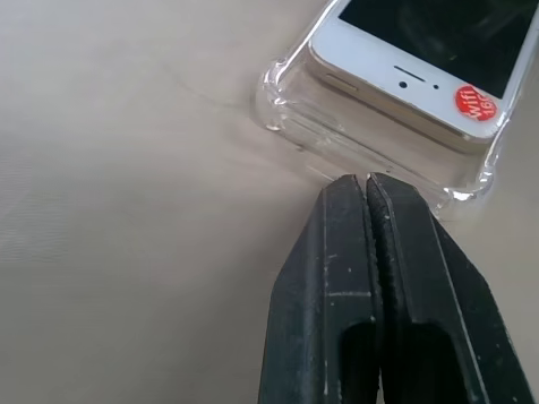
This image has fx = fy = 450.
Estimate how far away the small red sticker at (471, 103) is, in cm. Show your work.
Physical span ≈ 1.1 cm
Opposite edges: (456, 93), (493, 117)
Apparent span = sqrt((493 - 456)^2 + (117 - 93)^2) = 44 px
Distance from the camera = focal length * physical span / apparent span = 450 * 1.1 / 44 = 11.3 cm
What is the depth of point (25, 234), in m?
0.085
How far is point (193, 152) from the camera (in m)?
0.100
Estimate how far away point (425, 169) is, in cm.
10.9
